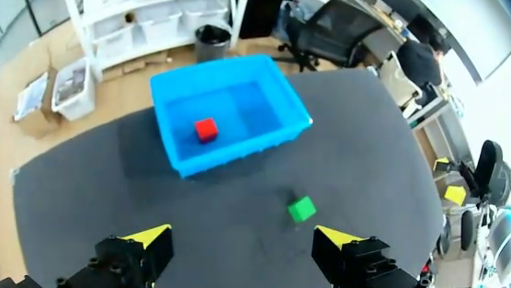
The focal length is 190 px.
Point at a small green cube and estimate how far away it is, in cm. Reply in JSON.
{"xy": [302, 208], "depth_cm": 29.1}
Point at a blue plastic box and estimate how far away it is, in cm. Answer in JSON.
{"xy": [257, 111], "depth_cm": 37.1}
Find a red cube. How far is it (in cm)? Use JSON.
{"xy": [207, 129], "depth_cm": 30.2}
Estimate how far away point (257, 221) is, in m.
0.297
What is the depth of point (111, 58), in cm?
101.6
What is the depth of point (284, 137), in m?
0.325
